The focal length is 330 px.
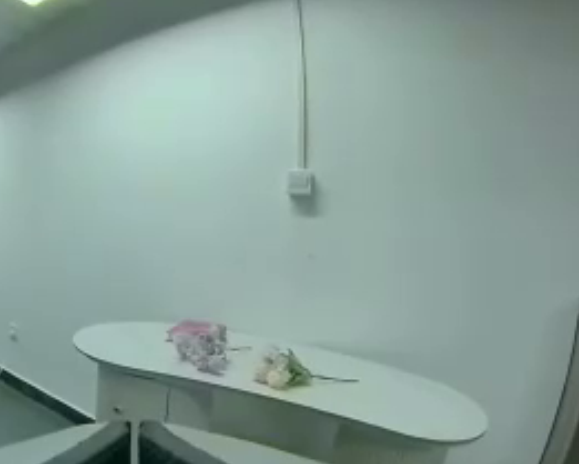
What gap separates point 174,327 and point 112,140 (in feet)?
3.424

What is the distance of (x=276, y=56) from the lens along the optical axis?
1335 mm

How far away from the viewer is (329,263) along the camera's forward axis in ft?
3.946

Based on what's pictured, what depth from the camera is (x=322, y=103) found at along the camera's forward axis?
4.176ft

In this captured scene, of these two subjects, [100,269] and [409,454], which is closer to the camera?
[409,454]

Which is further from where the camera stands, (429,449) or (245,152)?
(245,152)

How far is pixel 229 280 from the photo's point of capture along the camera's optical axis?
4.193ft

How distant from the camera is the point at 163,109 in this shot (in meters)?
1.439

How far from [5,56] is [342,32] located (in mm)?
2635

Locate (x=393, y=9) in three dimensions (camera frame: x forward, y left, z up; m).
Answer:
(1.244, -0.448, 0.816)

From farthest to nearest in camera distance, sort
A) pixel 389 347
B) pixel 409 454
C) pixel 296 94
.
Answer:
1. pixel 296 94
2. pixel 389 347
3. pixel 409 454

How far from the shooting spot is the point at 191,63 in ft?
4.693

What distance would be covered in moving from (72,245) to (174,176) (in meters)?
0.725

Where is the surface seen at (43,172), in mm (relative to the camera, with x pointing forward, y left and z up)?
(1634, 1433, 413)

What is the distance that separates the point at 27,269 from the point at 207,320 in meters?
1.299

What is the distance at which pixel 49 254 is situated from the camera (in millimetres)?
1551

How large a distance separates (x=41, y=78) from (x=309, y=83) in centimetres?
180.8

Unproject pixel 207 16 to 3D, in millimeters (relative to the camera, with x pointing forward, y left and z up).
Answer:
(1439, 302, 1016)

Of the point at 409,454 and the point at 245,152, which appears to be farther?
the point at 245,152

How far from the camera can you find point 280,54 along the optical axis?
1.333 metres

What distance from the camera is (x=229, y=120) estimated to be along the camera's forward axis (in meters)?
1.353

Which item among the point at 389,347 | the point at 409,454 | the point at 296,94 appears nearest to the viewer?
the point at 409,454

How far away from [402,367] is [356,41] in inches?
44.77
